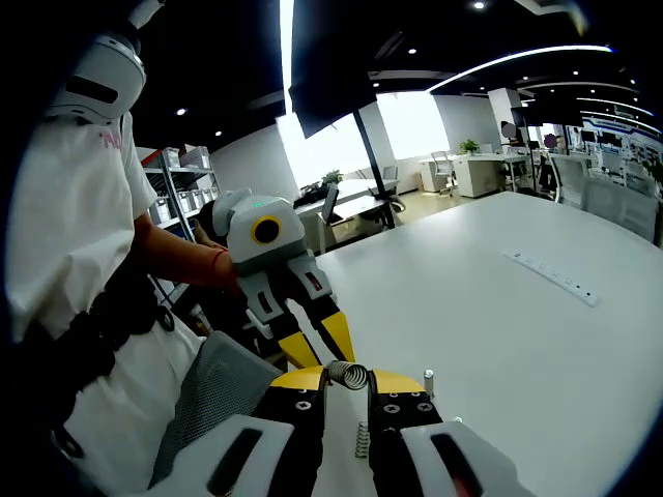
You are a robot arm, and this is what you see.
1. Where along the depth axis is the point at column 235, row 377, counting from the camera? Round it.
about 0.28 meters
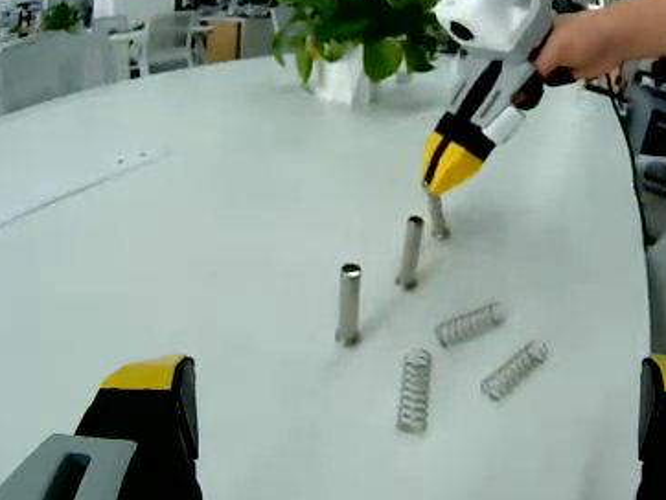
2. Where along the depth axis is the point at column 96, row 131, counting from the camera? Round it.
about 0.56 meters
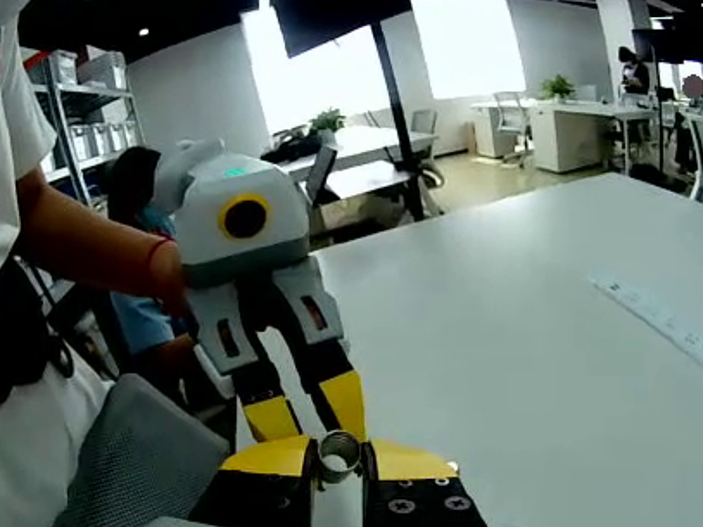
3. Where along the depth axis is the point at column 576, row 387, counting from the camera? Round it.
about 0.35 meters
